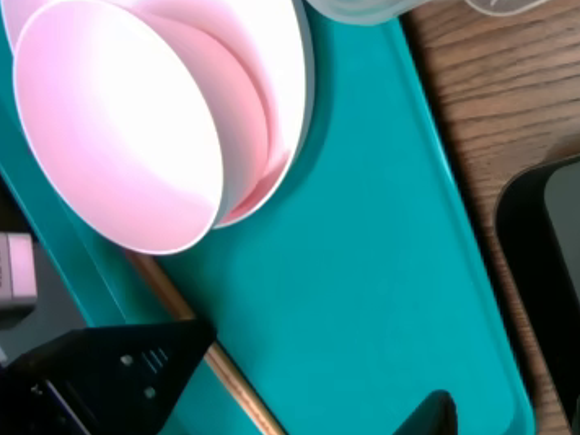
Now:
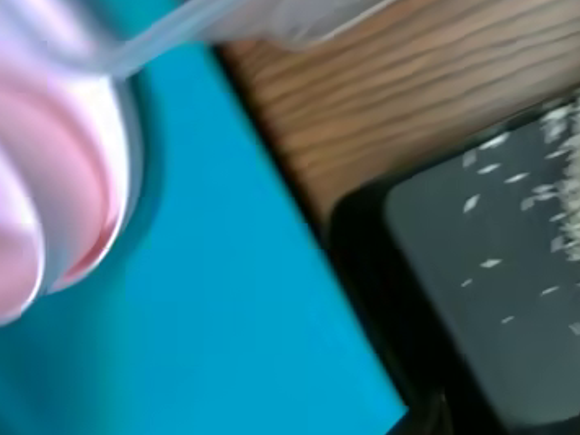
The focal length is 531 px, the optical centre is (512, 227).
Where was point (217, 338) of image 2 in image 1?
[346, 297]
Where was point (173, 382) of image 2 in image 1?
[295, 333]
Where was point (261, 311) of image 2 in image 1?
[394, 278]
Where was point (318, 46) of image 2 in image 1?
[505, 17]
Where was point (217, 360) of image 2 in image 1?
[341, 319]
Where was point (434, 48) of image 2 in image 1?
out of view
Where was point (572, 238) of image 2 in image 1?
out of view
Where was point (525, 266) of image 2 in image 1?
out of view
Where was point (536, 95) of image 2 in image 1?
out of view
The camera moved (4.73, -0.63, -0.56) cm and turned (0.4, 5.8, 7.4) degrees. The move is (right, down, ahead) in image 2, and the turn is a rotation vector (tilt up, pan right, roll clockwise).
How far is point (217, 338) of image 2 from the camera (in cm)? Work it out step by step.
Match in image 1: (346, 297)
Lens distortion: small
With the camera's turn undone = (346, 297) rotated by (-0.4, -5.8, -7.4) degrees = (296, 329)
Disparity in x = 296 - 217 = 79 px
Pixels from centre = 296 - 512 = -216 px
Depth = (focal length * move right - pixels from centre * move ahead) / disparity = (531 * 4.73 - (-216) * (-0.56)) / 79 = (2511.63 - 120.96) / 79 = 2390.67 / 79 = 30.3 cm
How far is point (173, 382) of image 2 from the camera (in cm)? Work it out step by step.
Match in image 1: (295, 333)
Lens distortion: small
With the camera's turn undone = (295, 333) rotated by (-0.4, -5.8, -7.4) degrees = (246, 374)
Disparity in x = 246 - 173 = 73 px
Pixels from centre = 246 - 512 = -266 px
Depth = (focal length * move right - pixels from centre * move ahead) / disparity = (531 * 4.73 - (-266) * (-0.56)) / 73 = (2511.63 - 148.96) / 73 = 2362.67 / 73 = 32.4 cm
